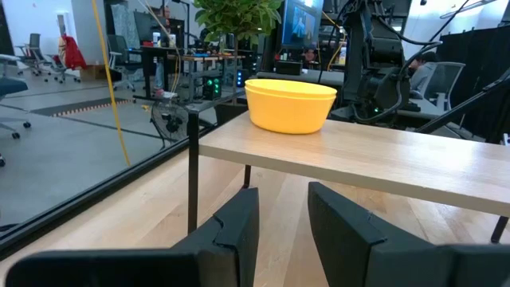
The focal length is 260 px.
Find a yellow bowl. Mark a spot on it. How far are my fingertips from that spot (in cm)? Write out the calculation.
Where the fingertips would meet: at (281, 191), depth ~ 11.0 cm
Yellow bowl: at (288, 115), depth ~ 29.7 cm
Forward = object depth - fingertip depth = 29.7 - 11.0 = 18.7 cm
Right of the fingertips ~ 2.5 cm
Down from the fingertips ~ -5.4 cm
Total distance = sqrt(forward**2 + right**2 + down**2) = sqrt(18.7**2 + 2.5**2 + (-5.4)**2) = 19.6 cm
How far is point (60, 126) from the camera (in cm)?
285.6
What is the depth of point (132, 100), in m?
3.913
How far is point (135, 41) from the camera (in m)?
3.620
